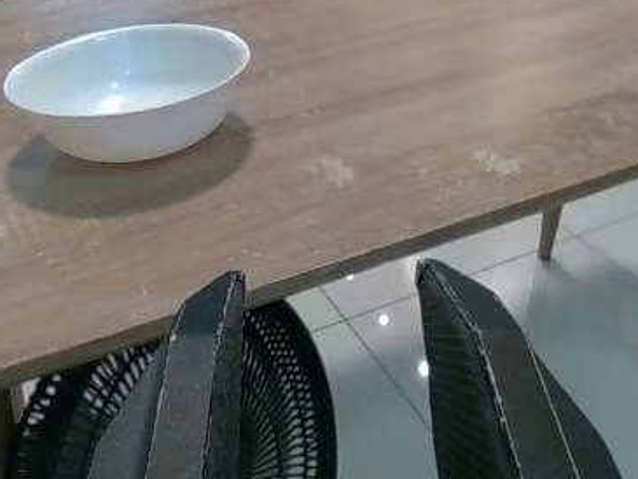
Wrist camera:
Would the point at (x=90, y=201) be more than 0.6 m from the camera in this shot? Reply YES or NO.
NO
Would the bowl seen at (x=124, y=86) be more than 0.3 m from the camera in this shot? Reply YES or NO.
YES
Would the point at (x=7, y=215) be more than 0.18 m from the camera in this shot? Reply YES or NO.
YES
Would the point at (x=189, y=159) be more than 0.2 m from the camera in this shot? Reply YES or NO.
YES
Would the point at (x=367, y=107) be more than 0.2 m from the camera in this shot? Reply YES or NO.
YES
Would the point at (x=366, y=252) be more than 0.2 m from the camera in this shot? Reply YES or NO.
YES
